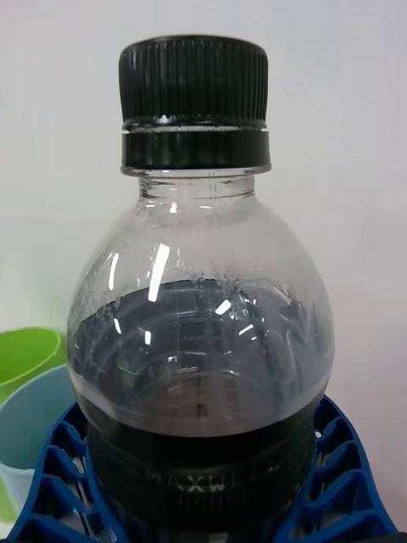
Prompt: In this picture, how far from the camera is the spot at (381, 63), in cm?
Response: 21.8

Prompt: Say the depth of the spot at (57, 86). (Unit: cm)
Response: 34.0

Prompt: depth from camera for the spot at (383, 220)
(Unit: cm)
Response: 24.3

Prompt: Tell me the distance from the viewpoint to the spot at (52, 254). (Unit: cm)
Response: 44.0

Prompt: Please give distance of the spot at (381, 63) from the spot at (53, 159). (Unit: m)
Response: 0.328

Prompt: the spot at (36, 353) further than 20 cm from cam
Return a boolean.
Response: True

